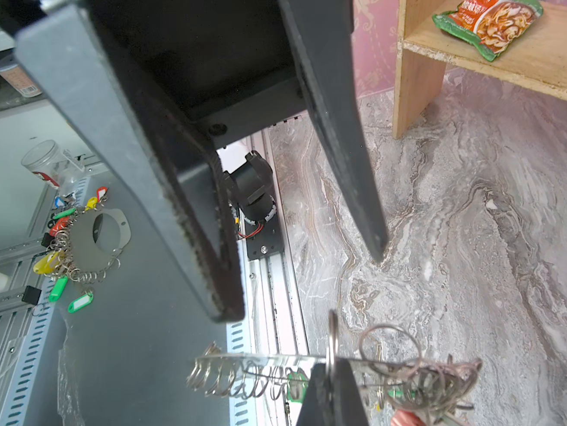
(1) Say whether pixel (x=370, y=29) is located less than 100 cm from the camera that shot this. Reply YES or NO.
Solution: YES
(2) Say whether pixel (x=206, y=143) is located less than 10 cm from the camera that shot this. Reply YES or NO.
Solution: NO
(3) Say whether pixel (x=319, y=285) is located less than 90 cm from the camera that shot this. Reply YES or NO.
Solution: YES
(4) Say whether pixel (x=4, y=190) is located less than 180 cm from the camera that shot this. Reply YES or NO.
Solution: YES
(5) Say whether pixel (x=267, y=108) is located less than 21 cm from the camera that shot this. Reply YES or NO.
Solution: YES
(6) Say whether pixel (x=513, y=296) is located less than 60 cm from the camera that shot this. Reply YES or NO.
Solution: YES
